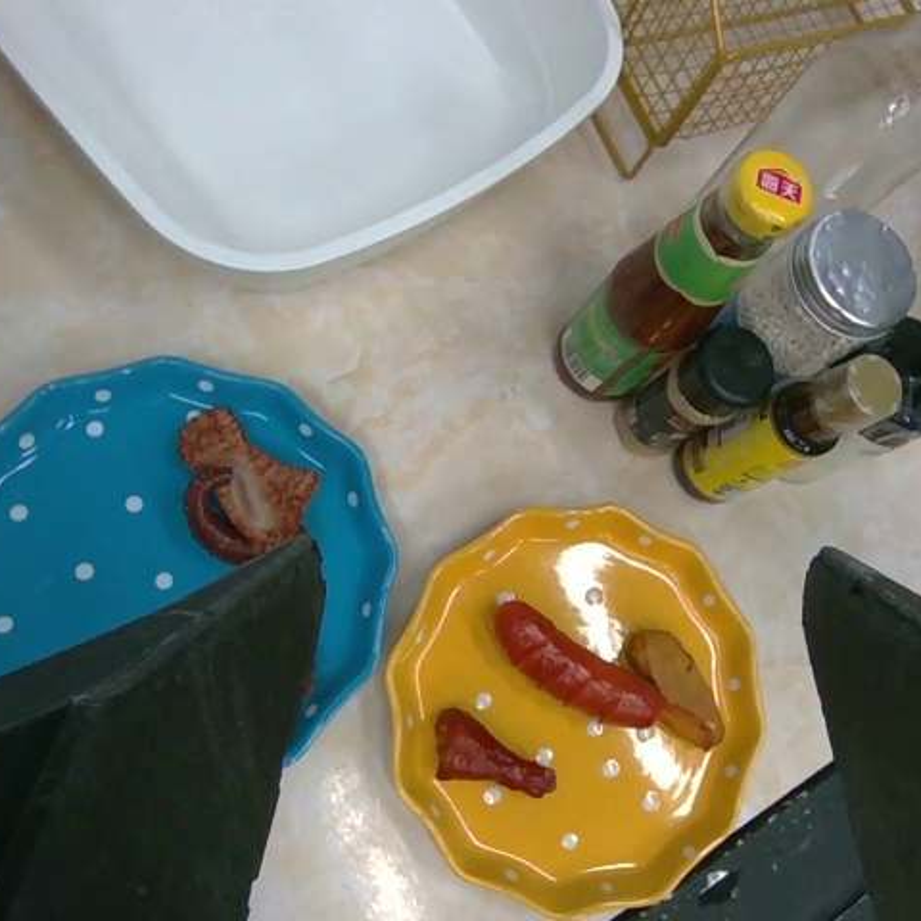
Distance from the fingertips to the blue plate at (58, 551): 309 mm.
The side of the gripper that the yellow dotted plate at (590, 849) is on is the right.
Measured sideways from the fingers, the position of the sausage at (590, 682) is 17 mm to the right.
